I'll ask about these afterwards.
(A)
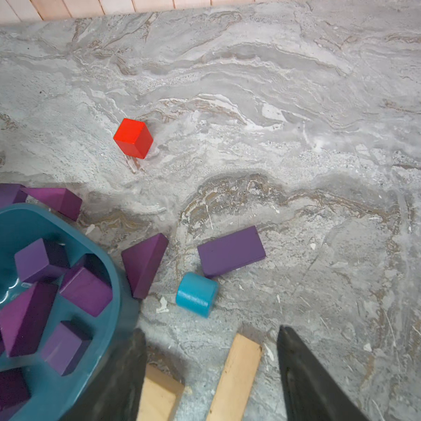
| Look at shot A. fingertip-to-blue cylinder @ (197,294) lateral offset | 1.6 cm left. |
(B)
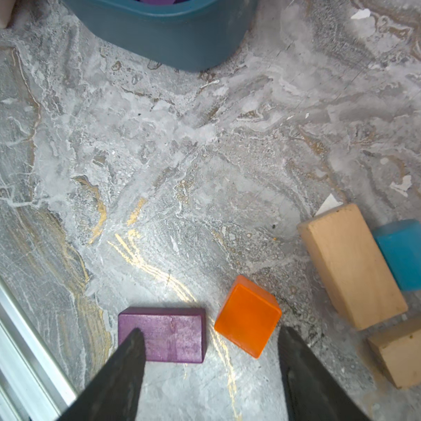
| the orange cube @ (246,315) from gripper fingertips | 4.4 cm. |
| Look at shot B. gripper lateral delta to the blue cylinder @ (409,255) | 10.5 cm right. |
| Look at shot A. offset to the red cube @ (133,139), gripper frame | 9.6 cm left; 3.2 cm up; 21.2 cm forward. |
